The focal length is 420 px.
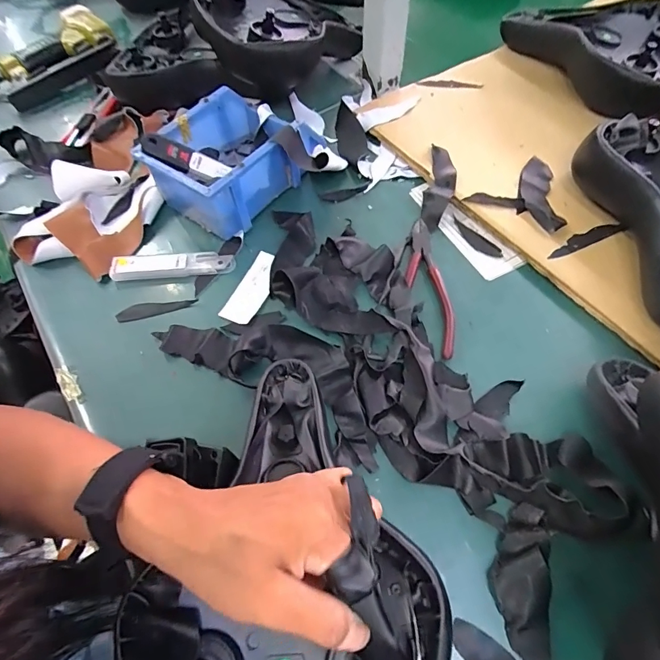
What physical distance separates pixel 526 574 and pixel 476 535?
4.0cm

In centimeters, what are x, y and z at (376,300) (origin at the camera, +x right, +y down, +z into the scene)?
(4.6, -2.9, 41.6)

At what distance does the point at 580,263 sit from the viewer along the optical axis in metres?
0.41

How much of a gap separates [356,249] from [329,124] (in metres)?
0.22

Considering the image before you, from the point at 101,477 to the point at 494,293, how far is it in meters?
0.37

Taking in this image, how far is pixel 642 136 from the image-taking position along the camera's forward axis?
1.364 feet

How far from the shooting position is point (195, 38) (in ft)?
1.82

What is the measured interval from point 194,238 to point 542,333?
1.226 feet

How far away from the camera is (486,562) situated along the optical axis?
0.992 feet

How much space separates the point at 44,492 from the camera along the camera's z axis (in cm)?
23.4

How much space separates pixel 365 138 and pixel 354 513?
1.484 ft

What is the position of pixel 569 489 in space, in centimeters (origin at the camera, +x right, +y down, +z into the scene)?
(18.2, 12.2, 31.7)

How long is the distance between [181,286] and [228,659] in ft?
1.05

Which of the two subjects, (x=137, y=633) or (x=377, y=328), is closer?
(x=137, y=633)

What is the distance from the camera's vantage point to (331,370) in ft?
1.22

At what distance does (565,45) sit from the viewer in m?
0.54

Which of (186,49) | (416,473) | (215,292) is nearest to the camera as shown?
(416,473)

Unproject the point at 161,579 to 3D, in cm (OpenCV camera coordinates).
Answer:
(-10.1, 15.0, 25.1)

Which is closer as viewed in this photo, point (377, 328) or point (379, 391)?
point (379, 391)

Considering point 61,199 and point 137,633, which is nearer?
point 137,633

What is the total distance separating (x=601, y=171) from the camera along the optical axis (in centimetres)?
40.8

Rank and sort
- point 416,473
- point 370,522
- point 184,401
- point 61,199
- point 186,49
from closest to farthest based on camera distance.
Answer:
point 370,522 < point 416,473 < point 184,401 < point 61,199 < point 186,49

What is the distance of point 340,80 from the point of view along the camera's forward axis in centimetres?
61.5
